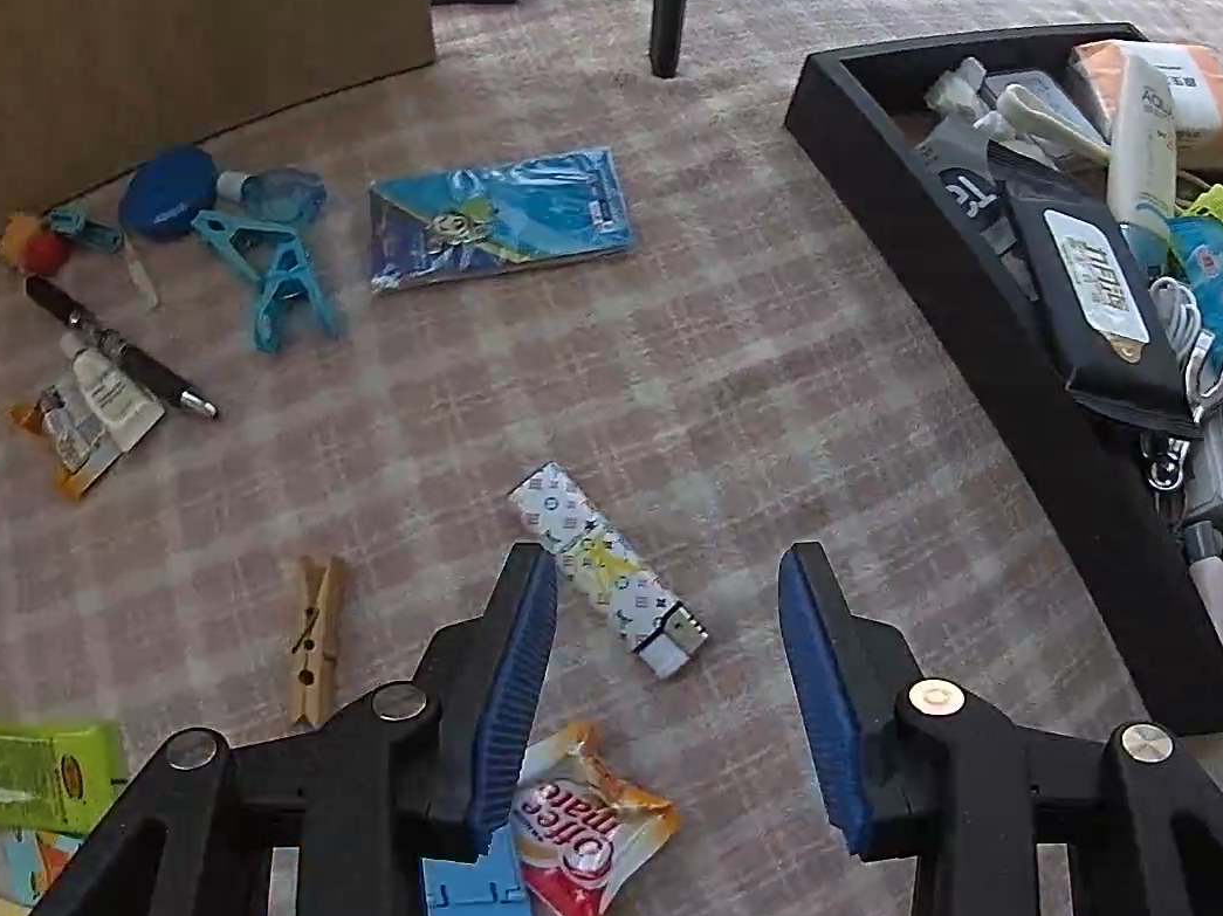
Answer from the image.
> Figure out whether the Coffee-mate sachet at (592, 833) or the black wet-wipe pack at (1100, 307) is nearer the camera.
the Coffee-mate sachet
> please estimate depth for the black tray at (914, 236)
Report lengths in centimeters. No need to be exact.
roughly 30 cm
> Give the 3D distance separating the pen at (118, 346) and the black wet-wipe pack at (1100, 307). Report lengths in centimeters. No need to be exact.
roughly 40 cm
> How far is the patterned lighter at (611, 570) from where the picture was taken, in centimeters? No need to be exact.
roughly 23 cm
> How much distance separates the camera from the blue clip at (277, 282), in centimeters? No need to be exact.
roughly 25 cm
